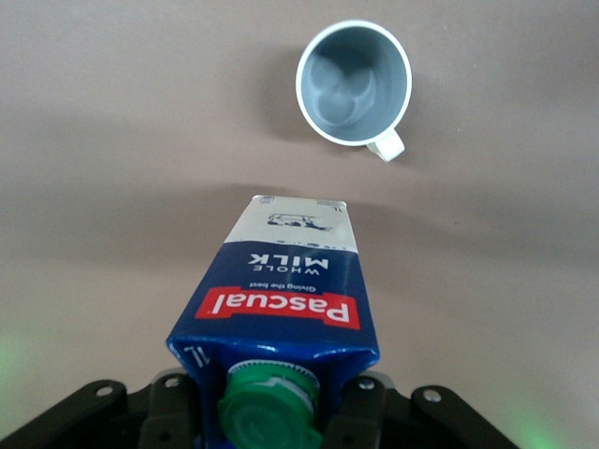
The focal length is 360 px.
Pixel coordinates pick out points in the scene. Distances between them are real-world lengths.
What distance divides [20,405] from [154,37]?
489 mm

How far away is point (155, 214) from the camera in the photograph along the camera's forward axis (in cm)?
38.3

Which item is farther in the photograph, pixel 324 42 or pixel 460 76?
pixel 460 76

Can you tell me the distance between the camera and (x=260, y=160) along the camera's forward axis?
365 millimetres

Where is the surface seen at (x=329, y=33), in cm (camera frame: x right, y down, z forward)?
(1.8, -13.1, 24.3)

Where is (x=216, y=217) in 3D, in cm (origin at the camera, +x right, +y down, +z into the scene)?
(-9.1, -1.2, 38.6)

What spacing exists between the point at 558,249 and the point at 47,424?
478 mm

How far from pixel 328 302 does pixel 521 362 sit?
45.0cm

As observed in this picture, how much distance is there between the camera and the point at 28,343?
43.7 centimetres

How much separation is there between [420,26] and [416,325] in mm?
324

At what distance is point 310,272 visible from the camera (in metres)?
0.164

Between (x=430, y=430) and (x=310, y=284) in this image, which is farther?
(x=310, y=284)

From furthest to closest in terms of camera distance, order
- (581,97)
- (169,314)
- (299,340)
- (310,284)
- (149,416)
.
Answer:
1. (169,314)
2. (581,97)
3. (310,284)
4. (299,340)
5. (149,416)

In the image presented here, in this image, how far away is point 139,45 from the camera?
326mm

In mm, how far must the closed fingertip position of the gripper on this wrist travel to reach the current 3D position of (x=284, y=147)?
244

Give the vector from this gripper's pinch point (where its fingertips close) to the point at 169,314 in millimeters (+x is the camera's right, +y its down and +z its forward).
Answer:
(-146, 40, 263)

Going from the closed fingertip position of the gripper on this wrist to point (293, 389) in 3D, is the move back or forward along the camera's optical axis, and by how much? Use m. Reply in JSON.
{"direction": "back", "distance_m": 0.051}

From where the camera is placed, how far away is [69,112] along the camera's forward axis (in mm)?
345

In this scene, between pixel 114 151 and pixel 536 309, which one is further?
pixel 536 309

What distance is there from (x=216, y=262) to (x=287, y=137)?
218mm

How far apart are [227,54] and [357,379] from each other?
1.017 feet

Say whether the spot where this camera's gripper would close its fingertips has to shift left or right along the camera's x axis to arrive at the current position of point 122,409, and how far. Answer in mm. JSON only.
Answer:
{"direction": "left", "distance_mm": 44}

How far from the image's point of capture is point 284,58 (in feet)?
1.092

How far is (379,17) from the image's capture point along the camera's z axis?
0.323 m

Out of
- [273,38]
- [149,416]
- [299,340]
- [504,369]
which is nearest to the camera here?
[149,416]

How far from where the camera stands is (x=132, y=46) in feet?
1.070

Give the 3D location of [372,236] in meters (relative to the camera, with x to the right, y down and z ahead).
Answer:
(0.076, 0.008, 0.397)
